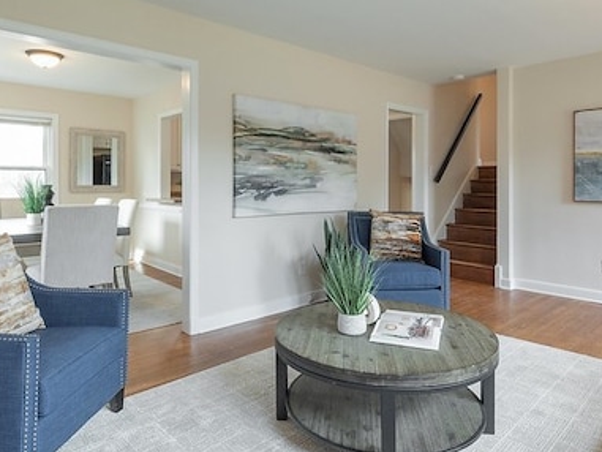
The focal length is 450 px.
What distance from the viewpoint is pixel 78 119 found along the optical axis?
5.79 metres

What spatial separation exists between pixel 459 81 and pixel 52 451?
5.28 metres

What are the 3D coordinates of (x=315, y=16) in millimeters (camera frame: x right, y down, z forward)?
(104, -1530, 3131)

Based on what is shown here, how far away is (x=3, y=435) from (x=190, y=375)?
47.5 inches

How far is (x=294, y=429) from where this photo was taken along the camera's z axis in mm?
2092

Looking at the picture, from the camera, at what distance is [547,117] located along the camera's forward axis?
4.37 m

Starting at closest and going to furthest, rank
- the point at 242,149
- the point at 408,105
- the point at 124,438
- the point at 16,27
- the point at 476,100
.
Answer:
the point at 124,438 < the point at 16,27 < the point at 242,149 < the point at 408,105 < the point at 476,100

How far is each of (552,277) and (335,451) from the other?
3.53 meters

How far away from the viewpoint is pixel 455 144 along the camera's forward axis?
5.67 metres

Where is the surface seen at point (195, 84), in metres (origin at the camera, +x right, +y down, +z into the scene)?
(-0.78, -1.05, 3.21)

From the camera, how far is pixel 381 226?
3.80 m

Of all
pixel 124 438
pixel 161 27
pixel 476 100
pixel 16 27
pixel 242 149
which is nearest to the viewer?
pixel 124 438

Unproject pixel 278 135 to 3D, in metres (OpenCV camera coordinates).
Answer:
(-0.19, -0.79, 3.76)

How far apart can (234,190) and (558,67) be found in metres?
3.39

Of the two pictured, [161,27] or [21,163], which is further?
[21,163]

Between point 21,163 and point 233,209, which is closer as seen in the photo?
point 233,209

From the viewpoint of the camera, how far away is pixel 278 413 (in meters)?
2.15

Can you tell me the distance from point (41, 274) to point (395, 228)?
8.96ft

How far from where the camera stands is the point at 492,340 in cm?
198

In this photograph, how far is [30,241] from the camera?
136 inches

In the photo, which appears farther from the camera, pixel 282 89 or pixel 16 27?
pixel 282 89

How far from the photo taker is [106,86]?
5.43 m

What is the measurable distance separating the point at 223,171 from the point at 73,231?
118 centimetres
